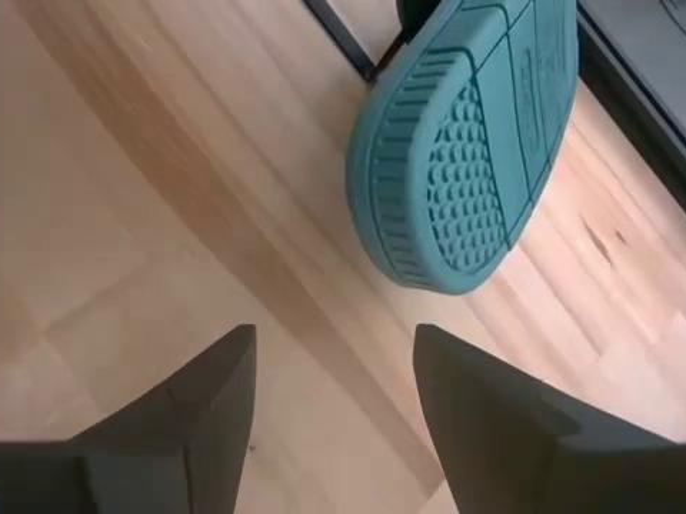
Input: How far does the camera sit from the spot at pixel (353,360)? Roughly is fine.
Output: 8 inches.
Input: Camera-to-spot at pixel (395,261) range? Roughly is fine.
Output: 6 inches.
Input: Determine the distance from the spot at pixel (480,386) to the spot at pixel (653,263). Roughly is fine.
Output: 11 inches.
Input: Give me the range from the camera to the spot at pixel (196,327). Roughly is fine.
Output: 7 inches.
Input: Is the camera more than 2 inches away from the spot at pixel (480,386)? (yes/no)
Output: Yes.
